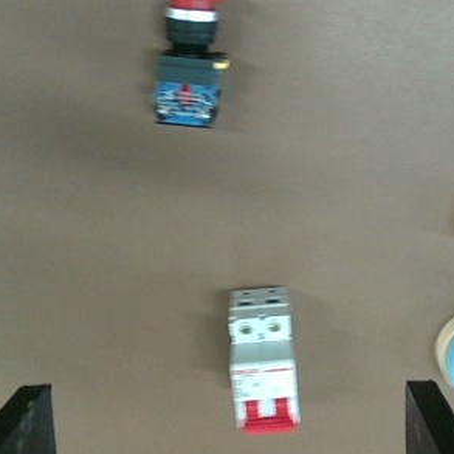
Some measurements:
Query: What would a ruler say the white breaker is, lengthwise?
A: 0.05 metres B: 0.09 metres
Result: B
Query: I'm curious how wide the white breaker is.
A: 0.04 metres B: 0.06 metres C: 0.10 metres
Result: A
